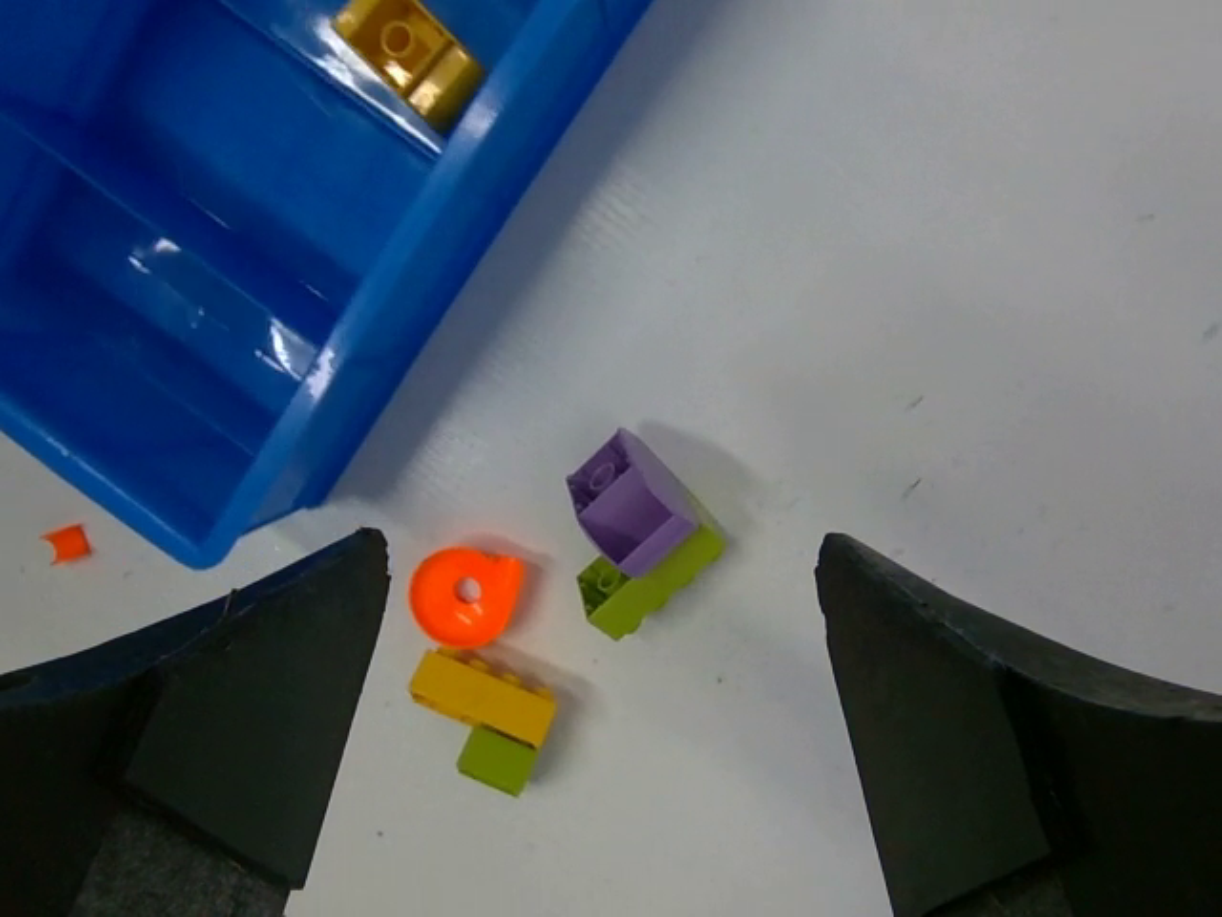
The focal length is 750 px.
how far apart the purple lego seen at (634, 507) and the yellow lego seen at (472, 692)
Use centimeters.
12.1 cm
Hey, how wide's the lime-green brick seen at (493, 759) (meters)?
The lime-green brick seen at (493, 759): about 0.022 m.
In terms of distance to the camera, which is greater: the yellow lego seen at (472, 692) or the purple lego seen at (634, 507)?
The yellow lego is further.
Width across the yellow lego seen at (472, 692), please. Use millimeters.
I'd put it at 26 mm.
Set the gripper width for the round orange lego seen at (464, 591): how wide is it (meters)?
0.048 m or so.
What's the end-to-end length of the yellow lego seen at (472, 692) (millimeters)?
Roughly 64 mm at its longest.
